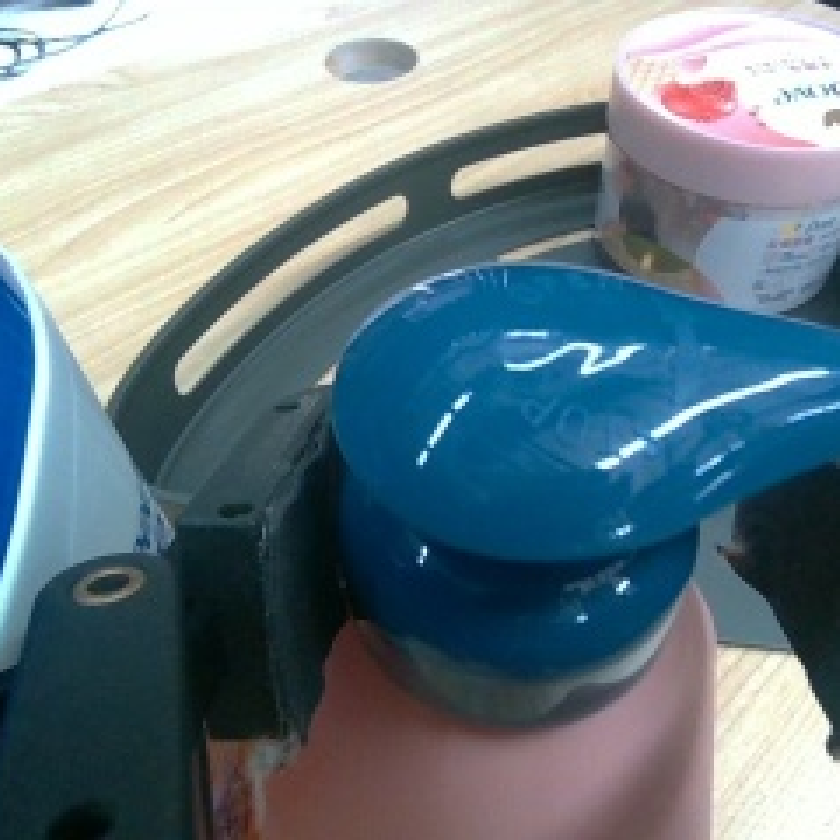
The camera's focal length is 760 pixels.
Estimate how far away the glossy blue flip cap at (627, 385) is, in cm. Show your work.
Actual span ≈ 2.2 cm
Edge pixels: (618, 551), (634, 282)
Span in pixels = √((634 − 618)² + (551 − 282)²) = 269 px
Depth = focal length × actual span ÷ span in pixels = 760 × 2.2 ÷ 269 = 6.2 cm
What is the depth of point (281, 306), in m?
0.27
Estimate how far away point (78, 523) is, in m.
0.07
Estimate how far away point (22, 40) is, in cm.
166.4
